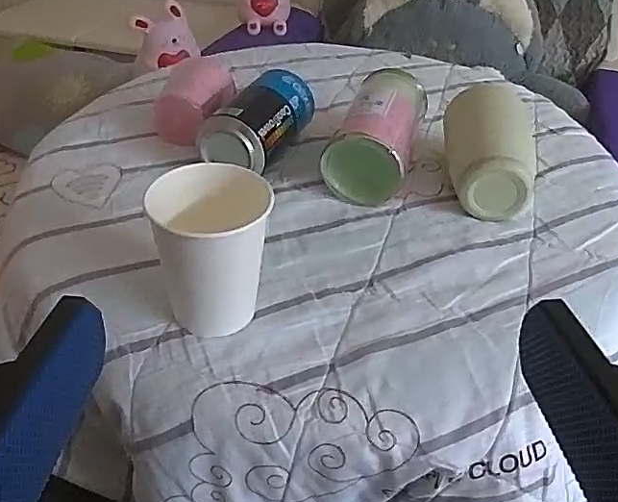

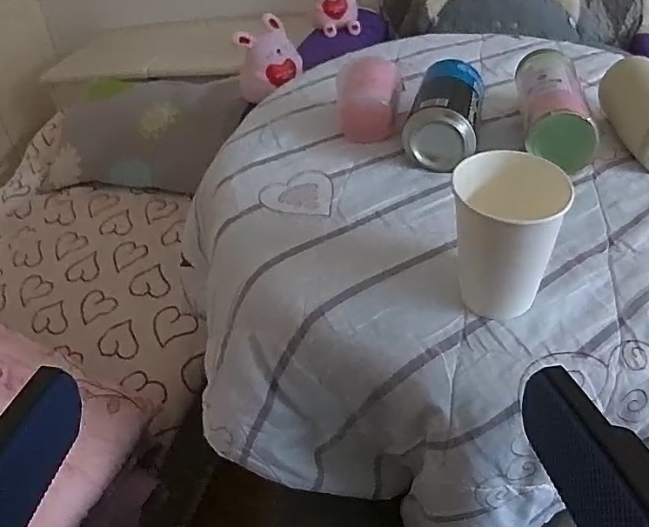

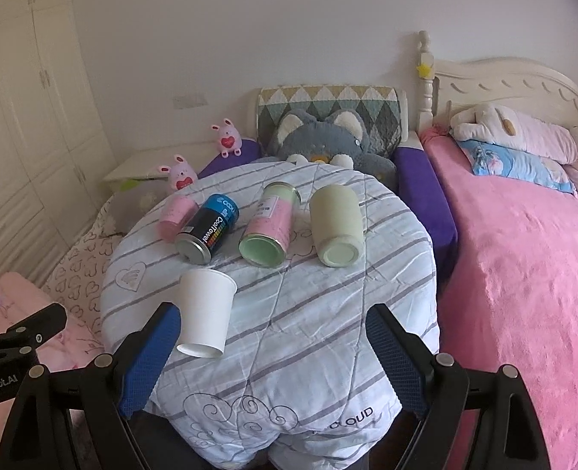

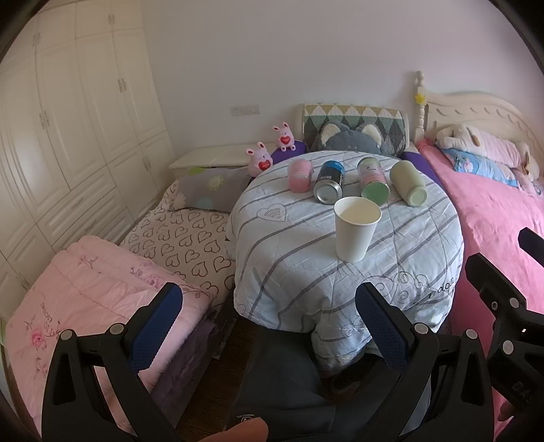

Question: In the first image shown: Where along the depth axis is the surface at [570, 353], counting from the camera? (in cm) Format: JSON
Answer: {"answer_cm": 9.7}

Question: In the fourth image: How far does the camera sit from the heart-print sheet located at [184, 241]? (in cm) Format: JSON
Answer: {"answer_cm": 110.9}

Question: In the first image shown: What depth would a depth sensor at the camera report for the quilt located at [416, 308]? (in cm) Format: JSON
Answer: {"answer_cm": 38.0}

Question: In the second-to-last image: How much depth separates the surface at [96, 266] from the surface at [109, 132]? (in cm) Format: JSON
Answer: {"answer_cm": 62.7}

